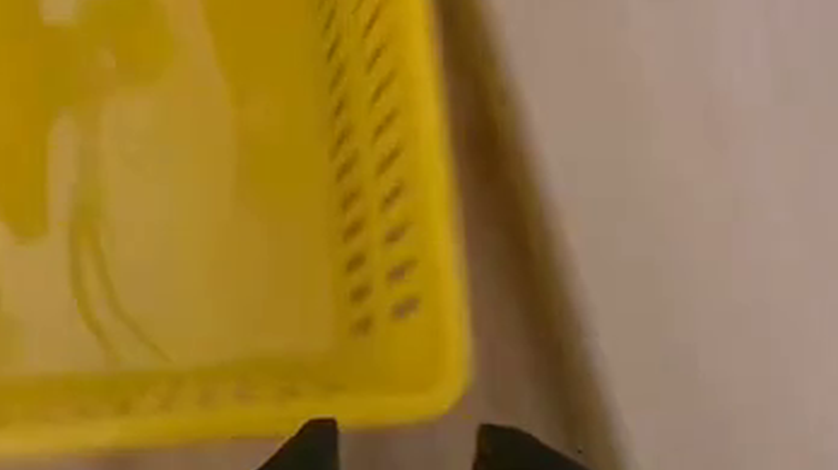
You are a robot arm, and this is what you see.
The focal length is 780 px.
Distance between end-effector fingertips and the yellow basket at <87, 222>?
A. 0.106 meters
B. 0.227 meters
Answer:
A
